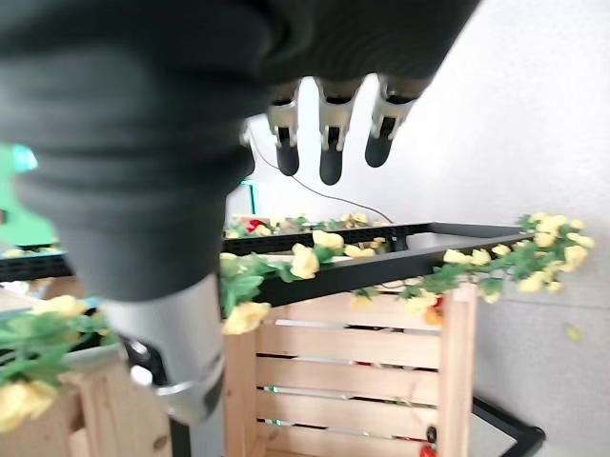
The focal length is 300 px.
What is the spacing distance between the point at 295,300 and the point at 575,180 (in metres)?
0.682

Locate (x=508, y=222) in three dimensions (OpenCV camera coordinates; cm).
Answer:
(52.6, -5.0, 73.0)

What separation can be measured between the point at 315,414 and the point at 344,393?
0.237ft

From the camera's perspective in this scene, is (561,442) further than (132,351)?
Yes

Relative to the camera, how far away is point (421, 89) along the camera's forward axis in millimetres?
102

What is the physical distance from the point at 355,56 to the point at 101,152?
0.061 metres

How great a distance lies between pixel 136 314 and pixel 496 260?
1.766 ft

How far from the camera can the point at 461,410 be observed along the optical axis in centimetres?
47.8

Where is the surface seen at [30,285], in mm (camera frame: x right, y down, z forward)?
(-438, 71, 509)

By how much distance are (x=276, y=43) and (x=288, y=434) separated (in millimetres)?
684

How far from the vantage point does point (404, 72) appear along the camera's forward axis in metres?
0.084

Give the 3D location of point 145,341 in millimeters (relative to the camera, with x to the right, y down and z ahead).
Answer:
(-37, 25, 78)

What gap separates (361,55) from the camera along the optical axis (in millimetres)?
74

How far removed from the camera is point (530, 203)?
68.7cm

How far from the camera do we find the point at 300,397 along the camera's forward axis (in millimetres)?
601

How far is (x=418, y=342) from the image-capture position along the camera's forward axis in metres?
0.580

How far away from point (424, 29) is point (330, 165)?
0.396ft

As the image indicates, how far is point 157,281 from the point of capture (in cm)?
6.9

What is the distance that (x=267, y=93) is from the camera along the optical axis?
0.062 meters

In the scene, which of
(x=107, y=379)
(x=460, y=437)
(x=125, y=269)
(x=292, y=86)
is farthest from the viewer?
(x=460, y=437)

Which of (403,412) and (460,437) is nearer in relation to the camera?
(460,437)

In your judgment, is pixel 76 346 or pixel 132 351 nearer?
pixel 132 351

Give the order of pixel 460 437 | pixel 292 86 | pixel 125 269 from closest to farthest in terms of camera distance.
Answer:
pixel 125 269 → pixel 292 86 → pixel 460 437
